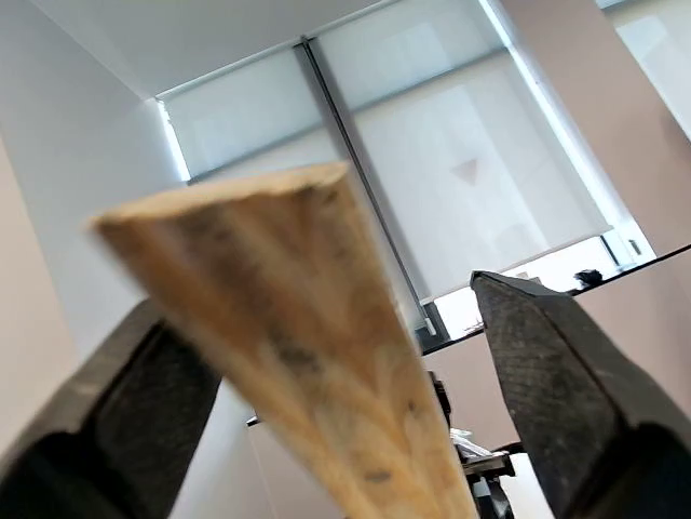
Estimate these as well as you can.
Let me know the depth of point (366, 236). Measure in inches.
2.5 inches

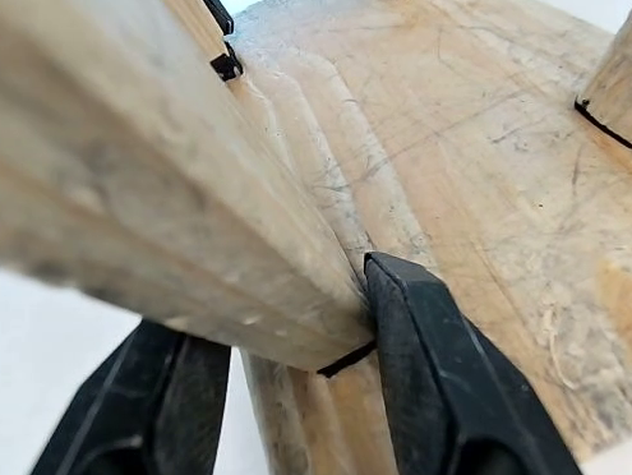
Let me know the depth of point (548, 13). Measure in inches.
6.4 inches

